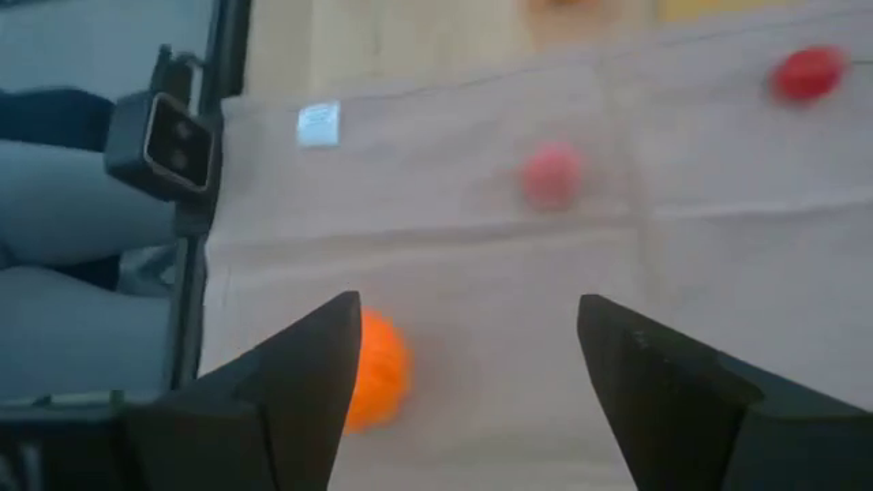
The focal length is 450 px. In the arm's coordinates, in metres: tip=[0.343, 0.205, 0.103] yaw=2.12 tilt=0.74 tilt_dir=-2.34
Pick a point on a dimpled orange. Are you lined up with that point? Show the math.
Dimpled orange: pixel (383, 362)
Going straight down, the gripper lands at: (510, 358)
Gap right in the image ~ -0.049 m
Gap up in the image ~ -0.004 m
Image right, in the arm's axes = (cos(yaw), sin(yaw)) = (cos(2.12), sin(2.12)) = (-0.522, 0.853)
Image up, in the arm's axes = (-sin(yaw), cos(yaw)) = (-0.853, -0.522)
Move = gap right * image right + gap up * image up = -0.049 * (-0.522, 0.853) + (-0.004) * (-0.853, -0.522) = (0.029, -0.040) m
Target = tip + move = (0.343, 0.205) + (0.029, -0.040) = (0.372, 0.165) m
Length of the move = sqrt(0.029**2 + (-0.040)**2) = 0.049 m
Lined up (within 0.02 m)? 0.049 >= 0.02, so no
